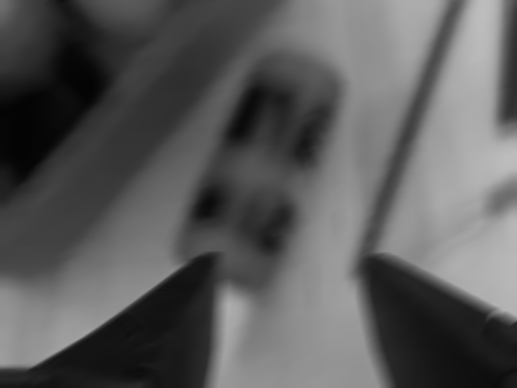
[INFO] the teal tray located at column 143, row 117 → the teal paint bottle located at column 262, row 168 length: 1.7 inches
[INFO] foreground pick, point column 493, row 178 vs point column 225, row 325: point column 225, row 325
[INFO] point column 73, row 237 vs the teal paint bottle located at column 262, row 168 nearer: the teal paint bottle located at column 262, row 168
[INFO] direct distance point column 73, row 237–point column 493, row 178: 5.7 inches
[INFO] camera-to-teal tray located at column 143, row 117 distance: 6.0 inches
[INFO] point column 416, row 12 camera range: 7.3 inches
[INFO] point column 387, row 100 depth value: 6.9 inches
